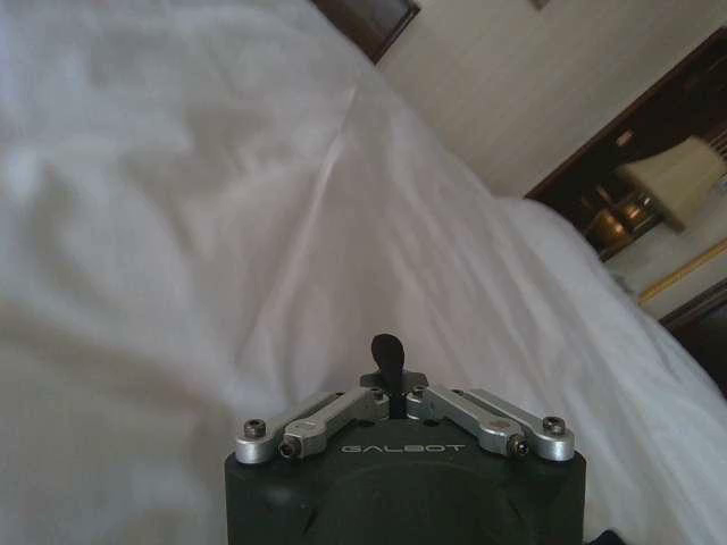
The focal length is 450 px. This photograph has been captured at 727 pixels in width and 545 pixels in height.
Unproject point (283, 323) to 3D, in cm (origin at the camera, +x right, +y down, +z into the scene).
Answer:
(-4.5, 2.4, 24.6)

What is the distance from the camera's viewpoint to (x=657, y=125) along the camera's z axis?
3087 mm

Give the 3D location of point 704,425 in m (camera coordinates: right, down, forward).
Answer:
(0.535, 0.231, 0.704)

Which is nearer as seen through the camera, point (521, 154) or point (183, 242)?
point (183, 242)

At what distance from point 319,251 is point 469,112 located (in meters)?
3.24

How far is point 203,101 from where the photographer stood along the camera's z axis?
1.154 ft

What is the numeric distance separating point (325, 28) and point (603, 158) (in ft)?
9.41

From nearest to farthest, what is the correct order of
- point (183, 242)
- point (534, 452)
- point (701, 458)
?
point (534, 452), point (183, 242), point (701, 458)

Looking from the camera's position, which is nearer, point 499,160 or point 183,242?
point 183,242

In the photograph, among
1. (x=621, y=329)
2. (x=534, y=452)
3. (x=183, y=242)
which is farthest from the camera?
(x=621, y=329)

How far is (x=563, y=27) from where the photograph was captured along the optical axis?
293.9 cm

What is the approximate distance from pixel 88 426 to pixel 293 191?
0.794 feet

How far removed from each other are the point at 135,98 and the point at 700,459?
832 millimetres

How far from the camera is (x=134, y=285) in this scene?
0.19m

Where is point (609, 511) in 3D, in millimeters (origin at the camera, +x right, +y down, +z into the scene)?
(221, 212, 405)

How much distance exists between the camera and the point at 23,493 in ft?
0.39

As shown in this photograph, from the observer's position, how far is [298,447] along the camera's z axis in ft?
0.40

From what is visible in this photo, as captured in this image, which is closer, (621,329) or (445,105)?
(621,329)

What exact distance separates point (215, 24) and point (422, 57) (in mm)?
2841

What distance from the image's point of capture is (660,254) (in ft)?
7.42

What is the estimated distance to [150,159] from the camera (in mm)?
253

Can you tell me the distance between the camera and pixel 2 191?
173 mm

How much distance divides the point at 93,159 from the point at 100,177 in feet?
0.04
